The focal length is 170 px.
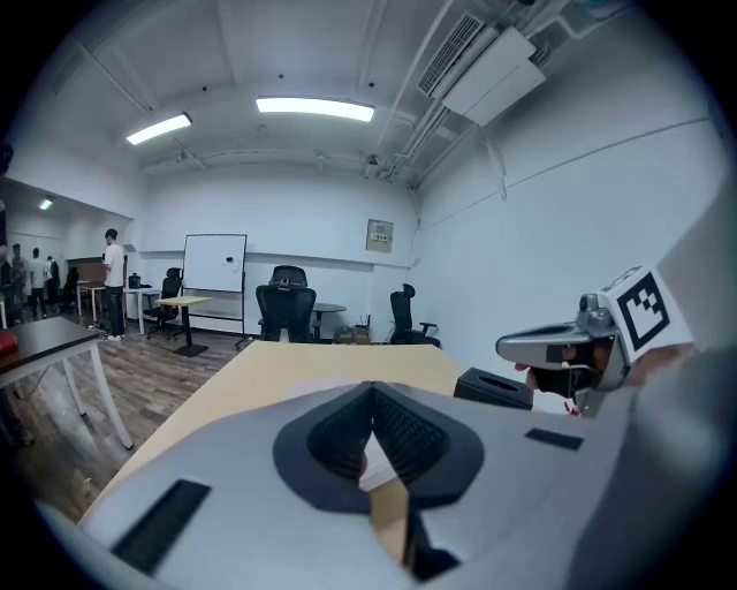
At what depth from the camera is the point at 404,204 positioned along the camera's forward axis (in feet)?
9.467

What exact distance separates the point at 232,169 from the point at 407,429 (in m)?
3.962

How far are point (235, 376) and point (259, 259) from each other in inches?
103.32

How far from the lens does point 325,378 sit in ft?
1.769

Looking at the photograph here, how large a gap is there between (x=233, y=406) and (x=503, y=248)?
6.604 feet

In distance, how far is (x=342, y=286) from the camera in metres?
2.886

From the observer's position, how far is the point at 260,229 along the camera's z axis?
7.968 feet

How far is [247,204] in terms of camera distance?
2.321 m

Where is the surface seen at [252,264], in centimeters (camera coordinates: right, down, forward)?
(-191.1, -53.5, 250.3)

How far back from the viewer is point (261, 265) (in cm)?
254.1

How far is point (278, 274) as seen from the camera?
4.584 feet

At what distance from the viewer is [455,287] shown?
1992 mm

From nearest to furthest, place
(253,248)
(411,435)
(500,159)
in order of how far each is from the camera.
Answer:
(411,435), (500,159), (253,248)

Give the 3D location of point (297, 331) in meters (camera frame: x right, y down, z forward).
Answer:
(-0.647, 0.308, 1.479)

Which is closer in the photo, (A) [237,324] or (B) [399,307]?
(B) [399,307]

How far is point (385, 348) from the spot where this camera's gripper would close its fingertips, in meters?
0.828

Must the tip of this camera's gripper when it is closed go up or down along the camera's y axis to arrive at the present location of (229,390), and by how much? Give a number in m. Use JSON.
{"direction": "down", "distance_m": 0.211}

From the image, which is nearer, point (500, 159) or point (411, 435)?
point (411, 435)

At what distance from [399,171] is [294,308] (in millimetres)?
2701

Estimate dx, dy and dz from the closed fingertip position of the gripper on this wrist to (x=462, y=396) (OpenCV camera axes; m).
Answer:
(0.240, 0.214, 0.284)

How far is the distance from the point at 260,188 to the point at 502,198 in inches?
132.95

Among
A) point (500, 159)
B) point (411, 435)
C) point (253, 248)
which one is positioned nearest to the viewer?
point (411, 435)

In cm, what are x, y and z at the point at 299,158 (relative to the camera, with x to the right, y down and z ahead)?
(-114.3, -228.2, 229.0)

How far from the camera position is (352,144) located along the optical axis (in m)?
2.099

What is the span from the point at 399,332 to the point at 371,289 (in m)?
1.104

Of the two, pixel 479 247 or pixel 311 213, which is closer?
pixel 479 247

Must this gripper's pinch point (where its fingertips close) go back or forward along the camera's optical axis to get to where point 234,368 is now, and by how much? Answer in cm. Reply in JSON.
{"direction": "forward", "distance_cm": 38.5}
